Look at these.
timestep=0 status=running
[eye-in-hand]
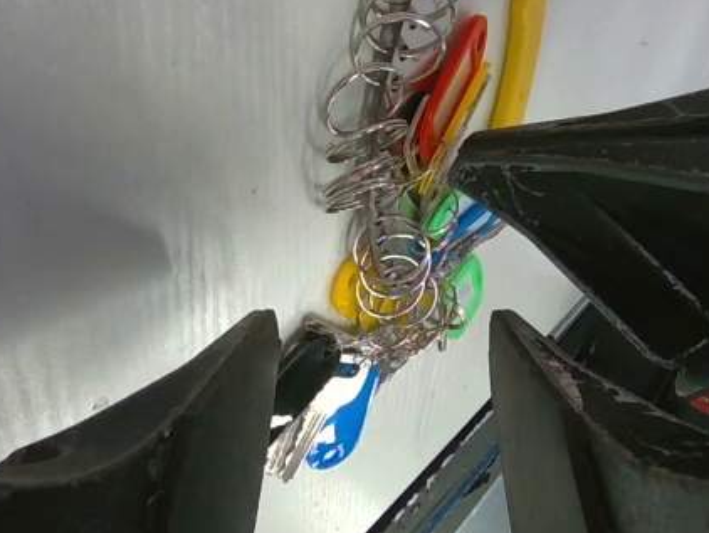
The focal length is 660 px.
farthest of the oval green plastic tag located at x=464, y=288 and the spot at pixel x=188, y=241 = oval green plastic tag located at x=464, y=288
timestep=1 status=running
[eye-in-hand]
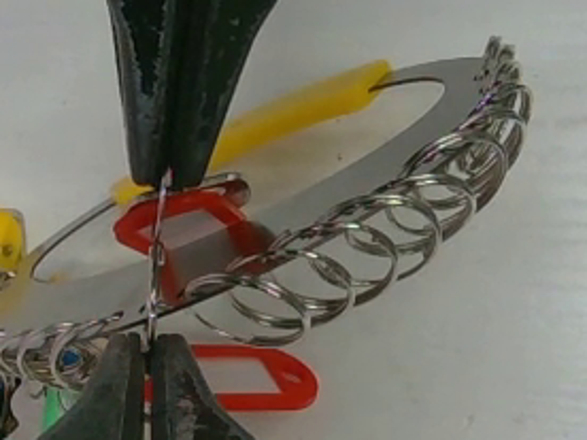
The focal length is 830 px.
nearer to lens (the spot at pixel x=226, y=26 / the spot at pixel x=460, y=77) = spot at pixel x=226, y=26
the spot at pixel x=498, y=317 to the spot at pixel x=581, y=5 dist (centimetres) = 7.9
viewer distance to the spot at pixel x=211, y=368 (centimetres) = 20.8
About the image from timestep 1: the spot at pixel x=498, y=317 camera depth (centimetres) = 20.2
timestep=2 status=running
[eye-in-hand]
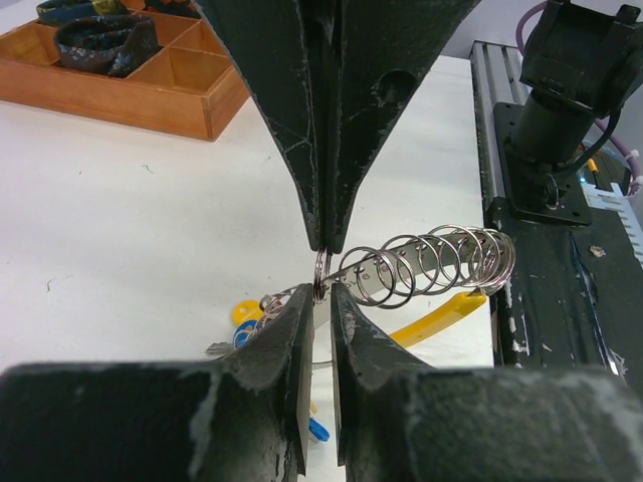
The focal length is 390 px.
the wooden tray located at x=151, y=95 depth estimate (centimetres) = 36.8
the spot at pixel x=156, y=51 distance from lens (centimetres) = 41.5
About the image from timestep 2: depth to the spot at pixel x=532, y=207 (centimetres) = 34.3
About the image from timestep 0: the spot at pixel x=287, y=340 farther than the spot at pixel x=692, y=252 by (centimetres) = 3.6
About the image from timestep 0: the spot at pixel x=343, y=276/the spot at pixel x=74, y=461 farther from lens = spot at pixel x=343, y=276
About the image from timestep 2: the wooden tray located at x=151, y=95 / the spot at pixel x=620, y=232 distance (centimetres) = 44.3
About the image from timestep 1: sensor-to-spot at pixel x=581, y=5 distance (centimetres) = 21.6
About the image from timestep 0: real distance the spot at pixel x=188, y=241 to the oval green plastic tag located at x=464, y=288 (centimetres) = 14.8
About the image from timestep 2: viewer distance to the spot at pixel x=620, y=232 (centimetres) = 33.8
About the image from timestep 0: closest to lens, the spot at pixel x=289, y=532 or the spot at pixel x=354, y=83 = spot at pixel x=354, y=83
